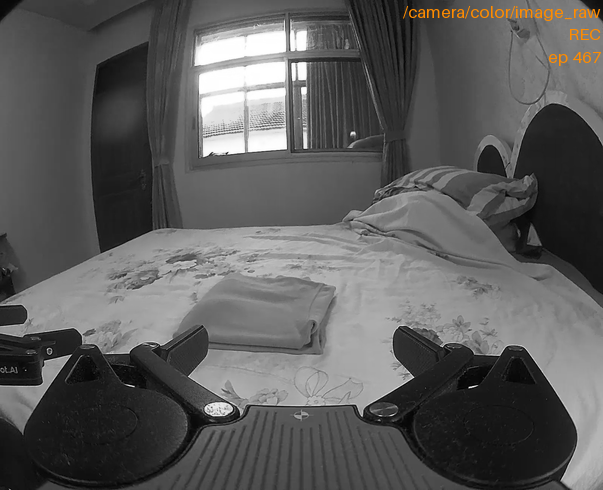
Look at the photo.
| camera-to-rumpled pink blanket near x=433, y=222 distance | 0.87 metres. |
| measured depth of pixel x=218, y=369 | 0.39 metres. |
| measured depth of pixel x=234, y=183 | 2.15 metres. |
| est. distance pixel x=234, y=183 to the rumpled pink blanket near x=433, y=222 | 1.69 metres. |
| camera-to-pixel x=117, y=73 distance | 1.88 metres. |
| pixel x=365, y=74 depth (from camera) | 1.91 metres. |
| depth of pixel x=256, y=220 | 2.20 metres. |
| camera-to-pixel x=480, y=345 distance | 0.40 metres. |
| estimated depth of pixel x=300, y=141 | 2.18 metres. |
